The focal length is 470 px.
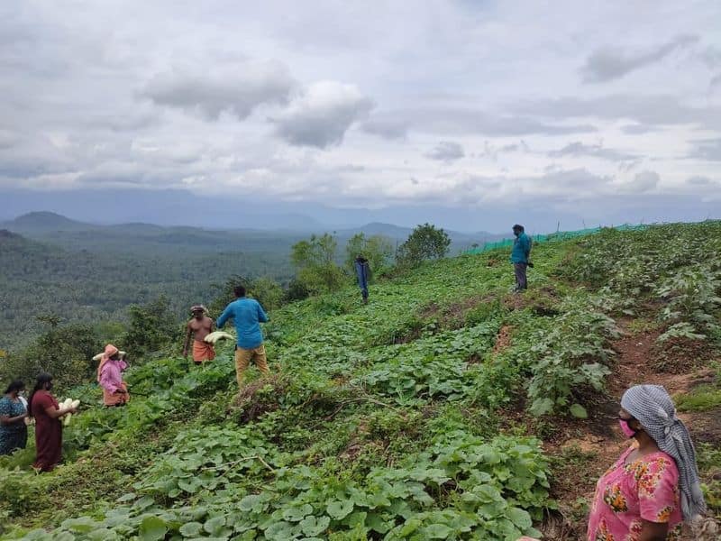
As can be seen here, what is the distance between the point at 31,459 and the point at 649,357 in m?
9.55

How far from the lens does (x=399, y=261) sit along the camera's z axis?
113 ft

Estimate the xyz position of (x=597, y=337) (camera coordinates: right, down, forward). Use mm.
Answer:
(3309, 939, 6508)

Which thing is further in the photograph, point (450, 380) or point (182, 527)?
point (450, 380)

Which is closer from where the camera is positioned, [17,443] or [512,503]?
[512,503]

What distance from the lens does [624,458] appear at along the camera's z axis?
2713 millimetres

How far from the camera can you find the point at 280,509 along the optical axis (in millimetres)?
3959

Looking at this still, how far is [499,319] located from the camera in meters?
10.0

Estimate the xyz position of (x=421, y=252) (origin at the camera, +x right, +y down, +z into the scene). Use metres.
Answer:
(4.51, -1.30, 34.47)

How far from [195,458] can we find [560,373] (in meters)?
4.42

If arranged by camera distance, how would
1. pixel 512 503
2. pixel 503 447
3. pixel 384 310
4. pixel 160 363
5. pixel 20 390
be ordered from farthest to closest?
pixel 384 310
pixel 160 363
pixel 20 390
pixel 503 447
pixel 512 503

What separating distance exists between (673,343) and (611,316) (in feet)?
7.70

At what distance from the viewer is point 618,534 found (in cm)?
256

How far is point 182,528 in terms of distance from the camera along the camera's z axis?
3818mm

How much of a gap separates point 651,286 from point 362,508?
359 inches

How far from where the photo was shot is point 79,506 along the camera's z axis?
5184 millimetres

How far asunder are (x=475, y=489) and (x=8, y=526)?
4.52m

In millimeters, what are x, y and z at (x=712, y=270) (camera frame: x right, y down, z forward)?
(7766, -10, 10266)

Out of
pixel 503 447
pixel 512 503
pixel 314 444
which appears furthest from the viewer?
pixel 314 444

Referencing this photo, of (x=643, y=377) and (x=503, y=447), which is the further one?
(x=643, y=377)

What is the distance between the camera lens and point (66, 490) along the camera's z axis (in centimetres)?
567

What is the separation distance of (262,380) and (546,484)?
456 centimetres

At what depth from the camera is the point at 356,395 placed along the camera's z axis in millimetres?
6906
